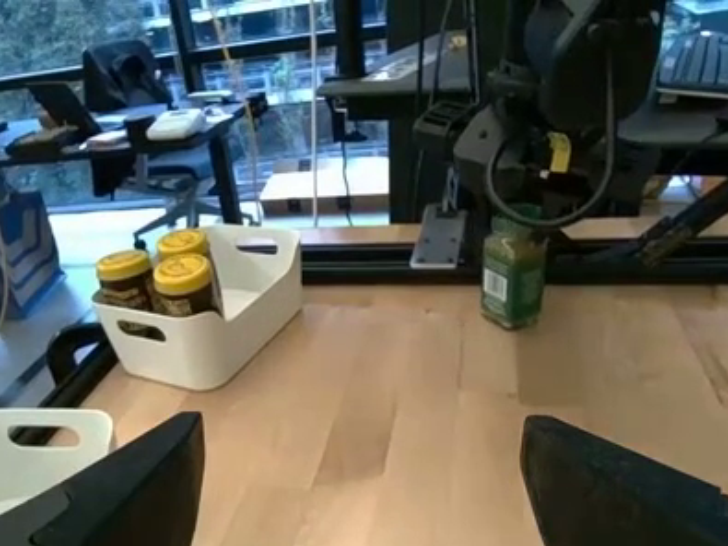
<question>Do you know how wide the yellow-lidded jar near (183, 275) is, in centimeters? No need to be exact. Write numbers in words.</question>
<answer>Five centimetres.</answer>
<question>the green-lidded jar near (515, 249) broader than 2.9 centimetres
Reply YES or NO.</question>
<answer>YES.</answer>
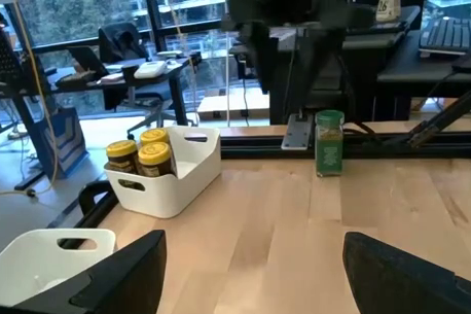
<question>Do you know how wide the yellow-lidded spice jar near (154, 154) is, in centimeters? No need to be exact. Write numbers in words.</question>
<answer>Five centimetres.</answer>
